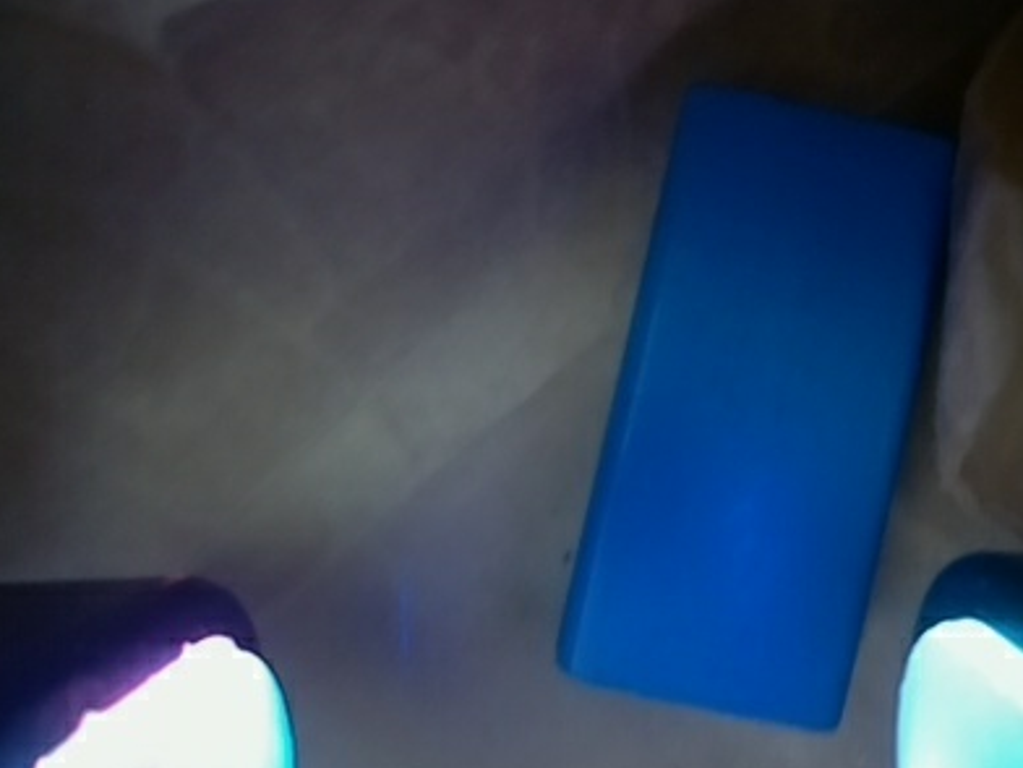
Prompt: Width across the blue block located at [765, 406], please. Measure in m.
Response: roughly 0.030 m

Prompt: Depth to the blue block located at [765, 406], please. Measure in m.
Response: Roughly 0.089 m.

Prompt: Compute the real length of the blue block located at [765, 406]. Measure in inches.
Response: Best guess, 2.5 in.

